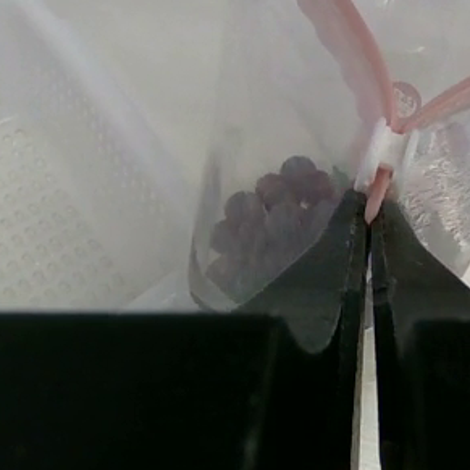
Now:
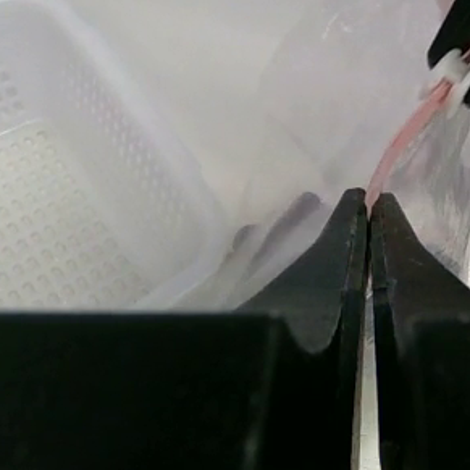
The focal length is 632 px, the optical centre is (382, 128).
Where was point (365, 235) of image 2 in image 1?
on the gripper
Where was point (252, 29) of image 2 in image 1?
[238, 15]
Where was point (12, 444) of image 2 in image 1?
on the gripper
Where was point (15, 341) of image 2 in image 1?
on the gripper
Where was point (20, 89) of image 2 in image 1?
out of view
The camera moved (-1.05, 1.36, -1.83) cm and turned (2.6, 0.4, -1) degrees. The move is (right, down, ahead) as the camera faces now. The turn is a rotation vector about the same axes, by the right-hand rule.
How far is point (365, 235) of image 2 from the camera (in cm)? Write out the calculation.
Same point in image 1: it moves with the camera, so can't triangulate
Depth by eye: about 11.7 cm
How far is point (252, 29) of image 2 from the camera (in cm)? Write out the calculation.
Same point in image 1: (238, 15)
Lens distortion: small
Without the rotation = (238, 15) rotated by (-2.6, -0.4, 1) degrees = (236, 42)
Disparity in x = 236 - 252 = -16 px
Pixels from centre = 236 - 382 = -146 px
Depth = (focal length * move right - pixels from centre * move ahead) / disparity = (632 * (-1.05) - (-146) * (-1.83)) / (-16) = (-663.6 - 267.18) / (-16) = -930.78 / (-16) = 58.2 cm
